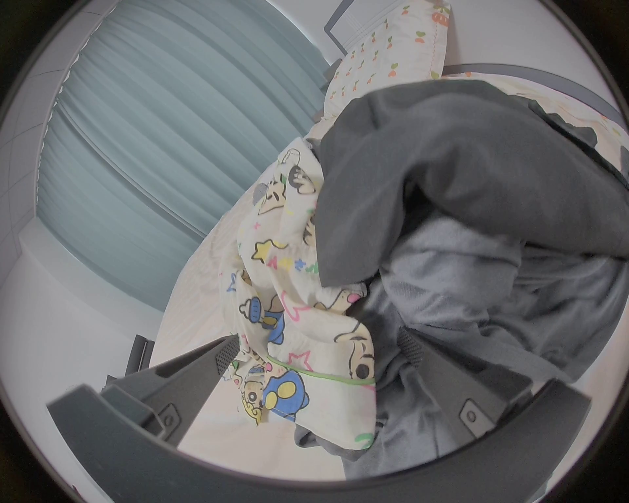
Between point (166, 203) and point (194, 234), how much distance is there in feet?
1.208

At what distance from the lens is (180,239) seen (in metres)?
1.328

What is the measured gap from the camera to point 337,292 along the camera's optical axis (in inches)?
3.91

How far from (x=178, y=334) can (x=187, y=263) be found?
37.99 inches

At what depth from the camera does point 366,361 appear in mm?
79

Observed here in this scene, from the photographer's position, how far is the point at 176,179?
1035 millimetres

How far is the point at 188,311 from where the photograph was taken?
47.5cm

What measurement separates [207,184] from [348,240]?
145.2 centimetres

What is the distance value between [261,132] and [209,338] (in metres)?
1.267

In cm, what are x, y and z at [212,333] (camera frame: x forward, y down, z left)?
(28.0, 15.9, 19.8)

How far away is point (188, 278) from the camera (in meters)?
0.775

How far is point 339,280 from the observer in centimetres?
8.9

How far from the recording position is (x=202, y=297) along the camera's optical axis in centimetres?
43.5

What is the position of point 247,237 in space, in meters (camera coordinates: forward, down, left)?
(0.151, -0.013, 0.061)

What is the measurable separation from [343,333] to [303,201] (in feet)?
0.307

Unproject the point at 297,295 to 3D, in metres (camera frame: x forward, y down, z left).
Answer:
(0.108, 0.028, 0.010)

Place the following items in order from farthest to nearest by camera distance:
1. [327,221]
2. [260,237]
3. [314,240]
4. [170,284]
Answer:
[170,284]
[260,237]
[314,240]
[327,221]

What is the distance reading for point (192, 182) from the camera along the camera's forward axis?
1.089 m

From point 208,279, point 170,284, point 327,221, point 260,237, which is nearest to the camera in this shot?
point 327,221

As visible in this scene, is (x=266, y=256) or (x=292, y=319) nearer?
(x=292, y=319)

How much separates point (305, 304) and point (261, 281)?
0.044m

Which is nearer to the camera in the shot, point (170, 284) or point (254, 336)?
point (254, 336)

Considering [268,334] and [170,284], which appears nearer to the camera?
[268,334]
